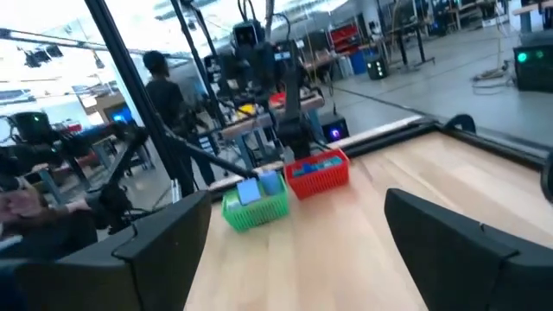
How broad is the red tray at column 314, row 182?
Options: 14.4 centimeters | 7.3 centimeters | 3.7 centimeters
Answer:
14.4 centimeters
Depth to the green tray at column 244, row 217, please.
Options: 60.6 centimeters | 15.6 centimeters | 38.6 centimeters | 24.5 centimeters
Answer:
60.6 centimeters
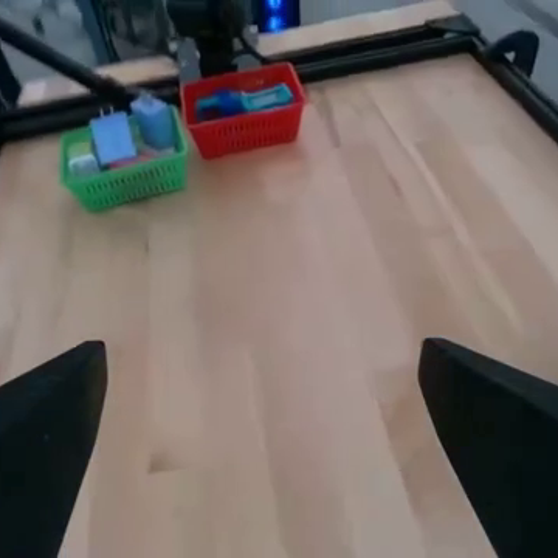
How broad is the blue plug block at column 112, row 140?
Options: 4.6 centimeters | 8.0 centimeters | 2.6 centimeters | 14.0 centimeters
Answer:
4.6 centimeters
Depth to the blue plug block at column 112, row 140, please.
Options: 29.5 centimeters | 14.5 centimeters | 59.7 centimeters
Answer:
59.7 centimeters
